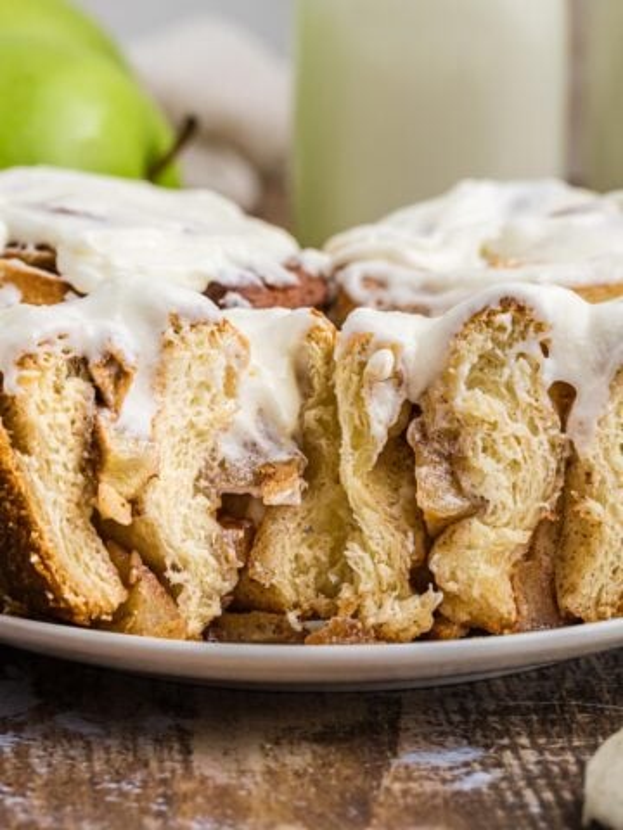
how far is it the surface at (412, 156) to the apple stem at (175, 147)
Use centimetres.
About 8.9 centimetres
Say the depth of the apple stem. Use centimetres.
About 62.2 centimetres
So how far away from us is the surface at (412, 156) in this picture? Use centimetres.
About 68.8 centimetres
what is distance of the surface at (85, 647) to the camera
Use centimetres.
About 42.8 centimetres
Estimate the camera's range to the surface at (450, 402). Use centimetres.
About 43.9 centimetres
